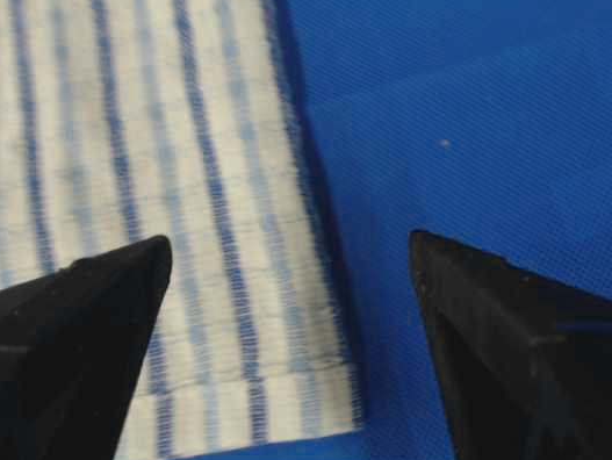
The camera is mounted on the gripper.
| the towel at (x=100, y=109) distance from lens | 21.7cm |
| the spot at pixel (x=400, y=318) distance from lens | 19.7cm |
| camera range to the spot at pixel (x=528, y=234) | 19.7cm |
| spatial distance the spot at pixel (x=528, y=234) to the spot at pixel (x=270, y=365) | 7.5cm |
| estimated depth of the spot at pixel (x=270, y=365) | 19.6cm |
